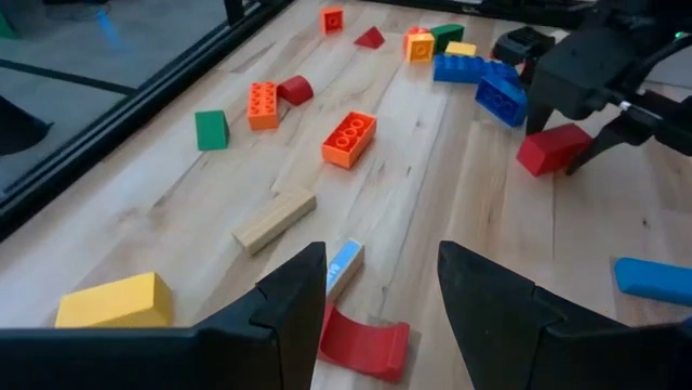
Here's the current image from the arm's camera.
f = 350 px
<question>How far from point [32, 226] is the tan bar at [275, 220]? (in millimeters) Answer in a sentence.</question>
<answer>That's roughly 224 mm.</answer>
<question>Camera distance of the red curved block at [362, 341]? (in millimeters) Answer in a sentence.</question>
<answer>The camera is 232 mm from the red curved block at [362, 341].</answer>
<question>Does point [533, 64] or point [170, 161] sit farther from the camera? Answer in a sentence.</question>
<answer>Point [170, 161], it's more distant.</answer>
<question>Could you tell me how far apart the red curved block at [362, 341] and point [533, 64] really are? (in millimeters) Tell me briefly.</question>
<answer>Just about 278 mm.</answer>
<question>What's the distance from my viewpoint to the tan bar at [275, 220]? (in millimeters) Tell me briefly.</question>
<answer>Around 296 mm.</answer>
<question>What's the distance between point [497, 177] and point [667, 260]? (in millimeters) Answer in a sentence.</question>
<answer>The distance is about 148 mm.</answer>
